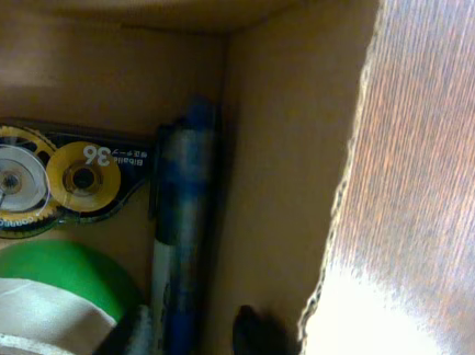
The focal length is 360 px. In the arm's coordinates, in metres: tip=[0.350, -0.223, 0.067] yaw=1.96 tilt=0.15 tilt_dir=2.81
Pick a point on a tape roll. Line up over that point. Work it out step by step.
Tape roll: at (81, 168)
Going straight down, the gripper lands at: (183, 245)
Gap right in the picture ~ -0.040 m
Gap up in the picture ~ 0.026 m
Picture right, in the arm's axes = (cos(yaw), sin(yaw)) = (cos(1.96), sin(1.96)) = (-0.379, 0.925)
Picture up, in the arm's axes = (-sin(yaw), cos(yaw)) = (-0.925, -0.379)
Move = gap right * picture right + gap up * picture up = -0.040 * (-0.379, 0.925) + 0.026 * (-0.925, -0.379) = (-0.009, -0.047) m
Target = tip + move = (0.350, -0.223) + (-0.009, -0.047) = (0.341, -0.270) m
Length of the move = sqrt((-0.009)**2 + (-0.047)**2) = 0.048 m
Lined up before the move (within 0.02 m)? 0.048 >= 0.02, so no
